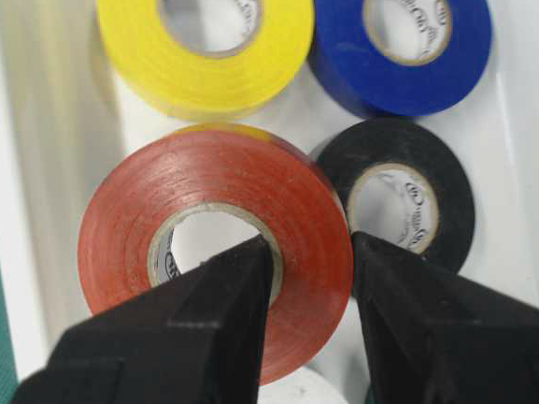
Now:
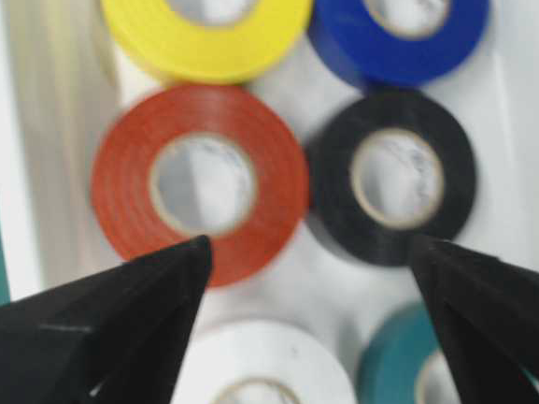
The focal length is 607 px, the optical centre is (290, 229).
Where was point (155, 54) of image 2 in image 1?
[159, 88]
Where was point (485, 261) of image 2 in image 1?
on the gripper
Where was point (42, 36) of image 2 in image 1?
[43, 69]
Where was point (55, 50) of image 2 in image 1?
[56, 82]
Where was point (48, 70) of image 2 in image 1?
[48, 104]
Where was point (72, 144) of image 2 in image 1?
[73, 177]
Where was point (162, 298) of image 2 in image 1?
on the gripper
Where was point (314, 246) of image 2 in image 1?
hidden
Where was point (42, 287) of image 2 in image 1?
[44, 333]
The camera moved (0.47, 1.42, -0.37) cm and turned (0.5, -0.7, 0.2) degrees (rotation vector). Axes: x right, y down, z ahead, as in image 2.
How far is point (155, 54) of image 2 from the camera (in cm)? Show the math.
In image 1: (159, 88)
Lens distortion: small
Without the rotation = (159, 88) rotated by (-0.5, 0.7, -0.2) degrees = (167, 94)
Parallax in y = 94 - 54 = 40 px
Pixels from centre = 94 - 229 = -135 px
Depth = (focal length * move down - pixels from centre * move ahead) / parallax = (607 * 1.42 - (-135) * (-0.37)) / 40 = (861.94 - 49.95) / 40 = 811.99 / 40 = 20.3 cm
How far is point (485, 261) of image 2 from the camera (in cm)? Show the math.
In image 1: it moves with the camera, so can't triangulate
Depth: about 12.1 cm
